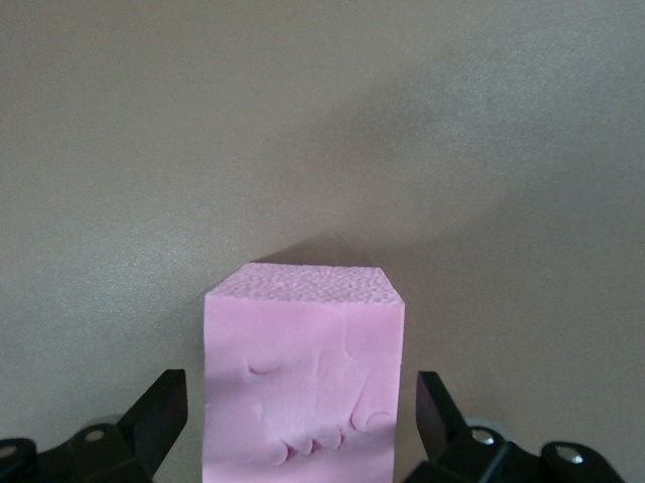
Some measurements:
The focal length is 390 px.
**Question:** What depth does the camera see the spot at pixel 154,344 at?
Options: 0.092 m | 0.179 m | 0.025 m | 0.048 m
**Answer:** 0.179 m

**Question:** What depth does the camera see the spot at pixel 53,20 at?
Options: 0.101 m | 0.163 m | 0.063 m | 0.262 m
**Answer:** 0.163 m

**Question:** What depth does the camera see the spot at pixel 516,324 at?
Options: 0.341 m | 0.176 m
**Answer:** 0.176 m

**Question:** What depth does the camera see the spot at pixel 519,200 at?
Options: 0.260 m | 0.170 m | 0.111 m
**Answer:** 0.170 m

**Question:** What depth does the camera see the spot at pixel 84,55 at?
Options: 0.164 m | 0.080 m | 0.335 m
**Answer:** 0.164 m

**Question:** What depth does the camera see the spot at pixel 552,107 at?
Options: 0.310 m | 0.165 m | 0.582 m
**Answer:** 0.165 m

